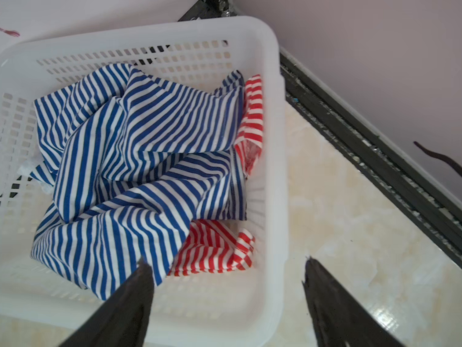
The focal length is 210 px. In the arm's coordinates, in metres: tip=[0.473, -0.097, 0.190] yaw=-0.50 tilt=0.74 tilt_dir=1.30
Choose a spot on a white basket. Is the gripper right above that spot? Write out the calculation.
White basket: pixel (209, 309)
Where the gripper would land: (249, 240)
Gap right in the picture ≈ -0.034 m
Gap up in the picture ≈ -0.050 m
Picture right, in the arm's axes = (cos(yaw), sin(yaw)) = (cos(-0.50), sin(-0.50)) = (0.878, -0.479)
Picture up, in the arm's axes = (-sin(yaw), cos(yaw)) = (0.479, 0.878)
Move = gap right · picture right + gap up · picture up = -0.034 · (0.878, -0.479) + (-0.050) · (0.479, 0.878) = (-0.054, -0.028) m
New position = tip + move = (0.473, -0.097) + (-0.054, -0.028) = (0.419, -0.125) m
Distance to move = √((-0.054)² + (-0.028)²) = 0.061 m
Lined up (within 0.02 m)? 0.061 ≥ 0.02, so no
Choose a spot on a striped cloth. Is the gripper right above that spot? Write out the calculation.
Striped cloth: pixel (141, 166)
Where the gripper would land: (249, 240)
Gap right in the picture ≈ -0.114 m
Gap up in the picture ≈ 0.070 m
Picture right, in the arm's axes = (cos(yaw), sin(yaw)) = (cos(-0.50), sin(-0.50)) = (0.878, -0.479)
Picture up, in the arm's axes = (-sin(yaw), cos(yaw)) = (0.479, 0.878)
Move = gap right · picture right + gap up · picture up = -0.114 · (0.878, -0.479) + 0.070 · (0.479, 0.878) = (-0.067, 0.116) m
New position = tip + move = (0.473, -0.097) + (-0.067, 0.116) = (0.406, 0.019) m
Distance to move = √((-0.067)² + 0.116²) = 0.134 m
Lined up (within 0.02 m)? 0.134 ≥ 0.02, so no
